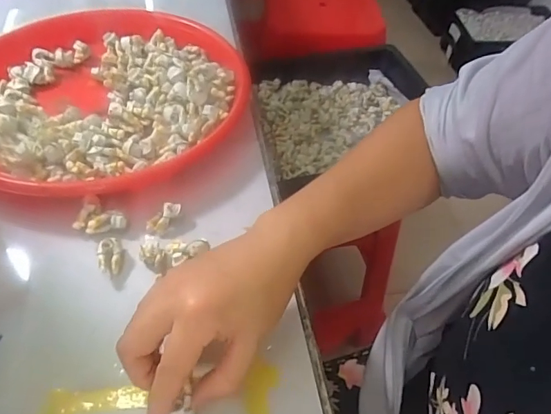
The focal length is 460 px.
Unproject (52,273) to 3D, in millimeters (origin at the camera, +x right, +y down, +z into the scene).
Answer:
(-174, 51, 357)

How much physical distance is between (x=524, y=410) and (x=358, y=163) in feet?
0.673

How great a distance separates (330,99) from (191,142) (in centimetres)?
52.0

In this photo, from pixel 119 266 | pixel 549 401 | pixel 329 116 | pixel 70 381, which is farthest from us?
pixel 329 116

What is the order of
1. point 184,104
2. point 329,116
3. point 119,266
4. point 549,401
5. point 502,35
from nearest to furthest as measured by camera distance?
1. point 549,401
2. point 119,266
3. point 184,104
4. point 329,116
5. point 502,35

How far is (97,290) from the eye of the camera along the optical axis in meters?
0.351

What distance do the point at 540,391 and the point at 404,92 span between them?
0.689 meters

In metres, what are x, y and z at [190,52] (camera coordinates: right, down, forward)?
(-0.098, -0.177, 0.525)

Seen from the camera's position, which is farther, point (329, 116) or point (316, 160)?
point (329, 116)

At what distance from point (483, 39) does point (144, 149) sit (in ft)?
7.014

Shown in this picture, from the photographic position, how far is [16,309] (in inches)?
13.17

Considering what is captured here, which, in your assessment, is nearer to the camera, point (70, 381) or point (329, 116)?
point (70, 381)

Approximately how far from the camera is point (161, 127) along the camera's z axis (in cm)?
42.9

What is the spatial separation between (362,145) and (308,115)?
483mm

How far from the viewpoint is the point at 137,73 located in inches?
19.04

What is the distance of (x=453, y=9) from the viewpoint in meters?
2.082

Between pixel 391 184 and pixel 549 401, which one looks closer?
pixel 549 401

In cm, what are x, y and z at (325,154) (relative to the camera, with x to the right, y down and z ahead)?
(8.1, -8.5, 74.7)

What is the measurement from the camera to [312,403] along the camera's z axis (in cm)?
30.2

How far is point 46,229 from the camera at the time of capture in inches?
14.66

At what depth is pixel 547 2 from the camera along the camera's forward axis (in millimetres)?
2145

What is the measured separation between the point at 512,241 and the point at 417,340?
123mm

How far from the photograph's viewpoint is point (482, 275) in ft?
0.930
